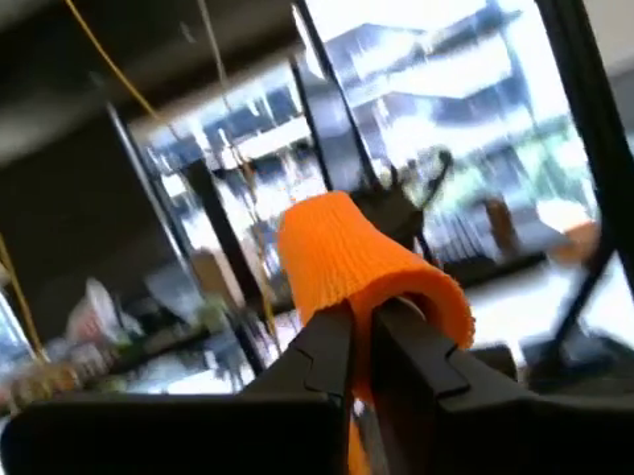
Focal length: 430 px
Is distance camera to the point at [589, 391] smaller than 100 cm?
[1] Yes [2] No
1
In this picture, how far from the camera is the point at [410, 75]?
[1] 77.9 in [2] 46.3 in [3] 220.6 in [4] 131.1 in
4
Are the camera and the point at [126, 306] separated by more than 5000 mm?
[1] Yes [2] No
2
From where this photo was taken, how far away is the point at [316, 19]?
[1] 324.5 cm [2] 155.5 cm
1
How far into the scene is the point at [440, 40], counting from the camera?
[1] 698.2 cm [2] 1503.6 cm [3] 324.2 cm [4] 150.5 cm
3
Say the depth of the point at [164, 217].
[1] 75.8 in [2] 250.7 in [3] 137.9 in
3
